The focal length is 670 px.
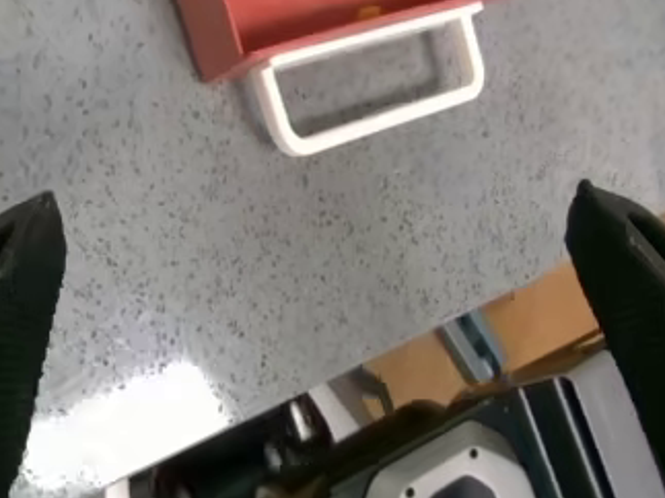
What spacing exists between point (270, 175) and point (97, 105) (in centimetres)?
10.4

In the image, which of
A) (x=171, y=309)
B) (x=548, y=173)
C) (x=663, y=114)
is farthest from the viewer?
(x=663, y=114)

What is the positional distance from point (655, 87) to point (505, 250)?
212 mm

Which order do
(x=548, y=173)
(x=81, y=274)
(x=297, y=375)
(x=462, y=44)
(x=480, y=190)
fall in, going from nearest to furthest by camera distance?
(x=81, y=274)
(x=297, y=375)
(x=462, y=44)
(x=480, y=190)
(x=548, y=173)

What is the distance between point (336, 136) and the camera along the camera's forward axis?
0.368 meters

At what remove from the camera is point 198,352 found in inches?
14.18

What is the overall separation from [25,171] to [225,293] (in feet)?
0.405

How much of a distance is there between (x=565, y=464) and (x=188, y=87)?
0.409 metres

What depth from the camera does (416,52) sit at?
44.2 cm

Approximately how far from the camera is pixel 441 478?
481 millimetres

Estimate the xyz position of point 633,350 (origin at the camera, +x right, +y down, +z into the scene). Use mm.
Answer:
(44, 15, 103)

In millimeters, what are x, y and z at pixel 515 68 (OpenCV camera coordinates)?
(129, -128, 485)

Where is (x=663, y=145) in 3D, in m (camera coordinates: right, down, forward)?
(0.266, -0.084, 0.563)

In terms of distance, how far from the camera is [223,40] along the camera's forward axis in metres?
0.327

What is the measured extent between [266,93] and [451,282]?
0.601ft

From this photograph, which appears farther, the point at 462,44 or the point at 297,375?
the point at 462,44

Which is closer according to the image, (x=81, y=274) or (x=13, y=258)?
(x=13, y=258)

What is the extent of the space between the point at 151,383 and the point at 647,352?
0.291m

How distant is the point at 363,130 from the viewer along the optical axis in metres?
0.377

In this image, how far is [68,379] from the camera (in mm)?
325

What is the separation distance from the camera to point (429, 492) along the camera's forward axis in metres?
0.474

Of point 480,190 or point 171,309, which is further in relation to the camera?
point 480,190

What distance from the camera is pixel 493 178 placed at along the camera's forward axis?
0.471 meters
